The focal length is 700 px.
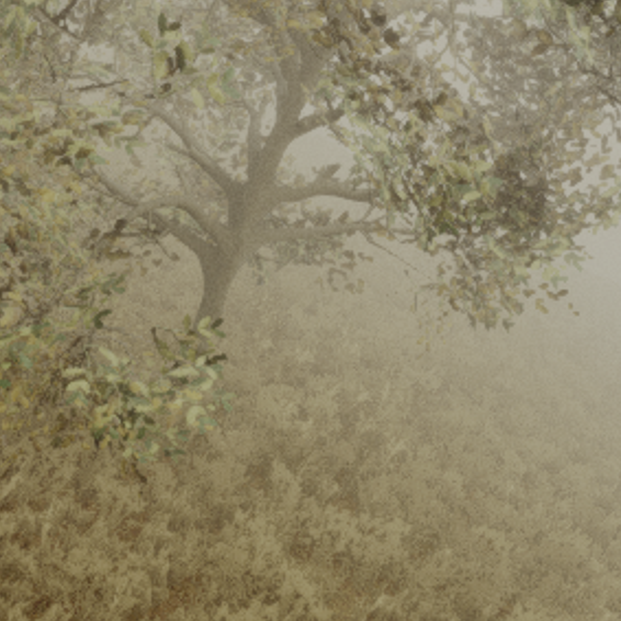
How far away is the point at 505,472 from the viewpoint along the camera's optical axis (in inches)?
394

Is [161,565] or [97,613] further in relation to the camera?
[161,565]

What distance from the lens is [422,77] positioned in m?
4.58

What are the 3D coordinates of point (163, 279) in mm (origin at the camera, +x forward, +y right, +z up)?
(11495, -2161, 505)

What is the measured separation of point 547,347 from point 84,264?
48.2ft

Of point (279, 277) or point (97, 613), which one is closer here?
point (97, 613)

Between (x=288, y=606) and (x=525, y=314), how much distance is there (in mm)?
15913

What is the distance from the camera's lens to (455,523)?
827 centimetres

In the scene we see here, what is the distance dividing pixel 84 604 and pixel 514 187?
4.80m

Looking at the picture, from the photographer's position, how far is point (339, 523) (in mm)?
7495

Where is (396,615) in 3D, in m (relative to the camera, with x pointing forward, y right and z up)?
(7.06, 0.90, -3.00)

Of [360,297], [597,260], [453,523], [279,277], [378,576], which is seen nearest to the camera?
[378,576]

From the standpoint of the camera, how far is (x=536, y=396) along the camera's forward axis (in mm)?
13836

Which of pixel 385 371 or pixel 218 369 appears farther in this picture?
pixel 385 371

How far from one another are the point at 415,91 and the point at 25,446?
4526 millimetres

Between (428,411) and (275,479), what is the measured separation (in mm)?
4524

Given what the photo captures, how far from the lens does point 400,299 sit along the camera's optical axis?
52.7 ft

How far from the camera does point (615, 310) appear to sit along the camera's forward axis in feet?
94.8

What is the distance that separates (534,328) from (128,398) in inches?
623

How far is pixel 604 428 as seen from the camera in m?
14.2

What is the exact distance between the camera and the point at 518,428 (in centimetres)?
1212

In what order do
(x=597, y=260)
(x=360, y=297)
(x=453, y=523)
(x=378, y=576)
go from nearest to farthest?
(x=378, y=576) → (x=453, y=523) → (x=360, y=297) → (x=597, y=260)

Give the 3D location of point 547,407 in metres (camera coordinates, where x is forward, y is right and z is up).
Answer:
(13.70, 4.84, -1.96)
